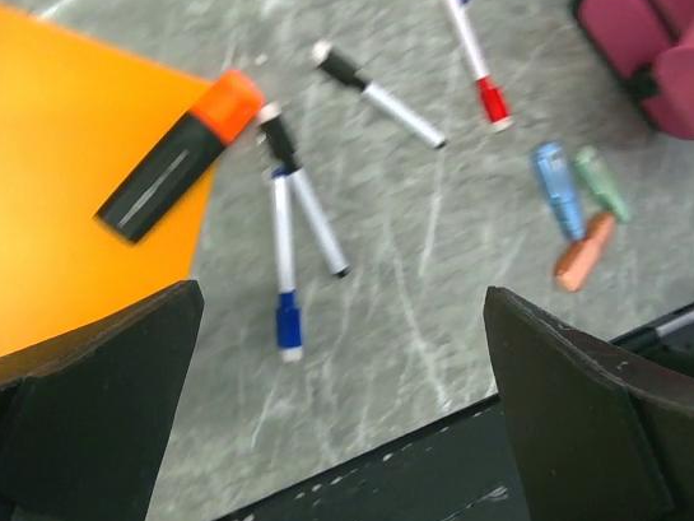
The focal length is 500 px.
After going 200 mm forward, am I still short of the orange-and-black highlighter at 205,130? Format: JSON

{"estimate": false}

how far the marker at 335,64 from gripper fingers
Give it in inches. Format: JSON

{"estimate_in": 8}

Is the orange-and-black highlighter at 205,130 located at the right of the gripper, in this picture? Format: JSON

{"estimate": false}

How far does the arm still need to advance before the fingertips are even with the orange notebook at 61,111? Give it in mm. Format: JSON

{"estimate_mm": 119}

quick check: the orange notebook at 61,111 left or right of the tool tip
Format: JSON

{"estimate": "left"}

